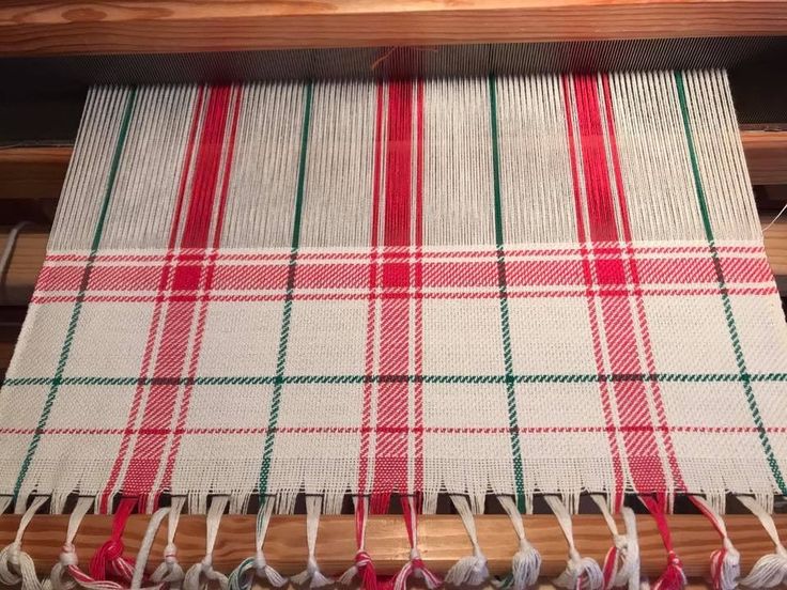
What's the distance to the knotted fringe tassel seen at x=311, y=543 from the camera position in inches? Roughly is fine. 22 inches
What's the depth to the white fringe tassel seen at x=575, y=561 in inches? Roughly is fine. 22 inches
